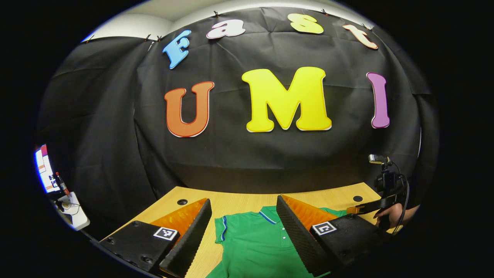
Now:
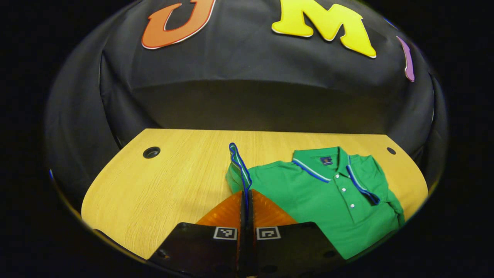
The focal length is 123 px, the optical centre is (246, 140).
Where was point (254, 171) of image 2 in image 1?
[236, 215]
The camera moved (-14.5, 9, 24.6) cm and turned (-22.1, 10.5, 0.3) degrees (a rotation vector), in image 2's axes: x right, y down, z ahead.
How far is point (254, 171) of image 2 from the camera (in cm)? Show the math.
Same point in image 1: (236, 215)
Lens distortion: too large to triangulate
Depth by eye ≈ 26.7 cm
